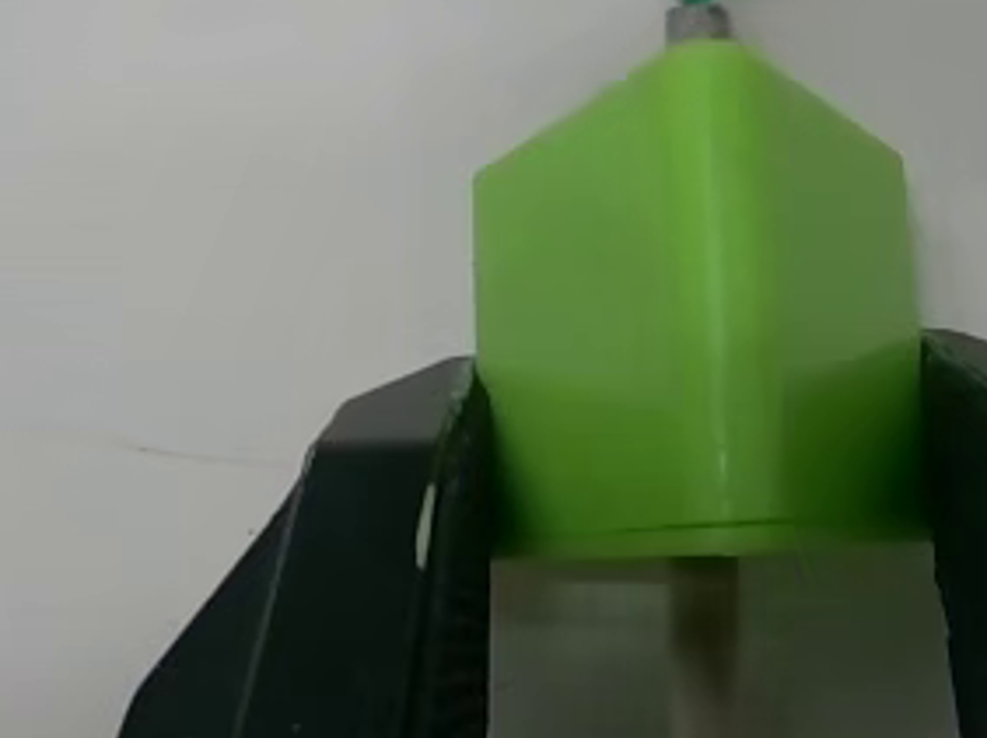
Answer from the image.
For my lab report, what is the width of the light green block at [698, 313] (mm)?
30 mm wide.
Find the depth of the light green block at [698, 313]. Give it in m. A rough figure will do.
0.08 m from the camera.
